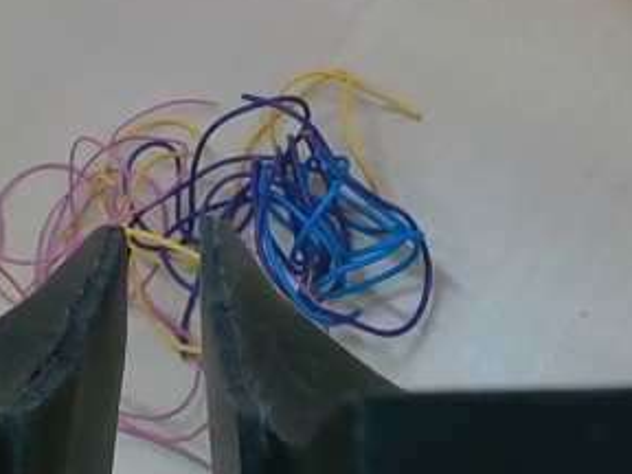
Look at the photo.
far object the spot at (178,209) vs the spot at (27,323) = The spot at (178,209)
far object the spot at (363,38) vs the spot at (576,268) = The spot at (363,38)
the spot at (494,156) distance from lens = 270mm
distance camera to the spot at (163,189) = 299mm
distance from the spot at (27,323) to the spot at (494,156) = 196mm
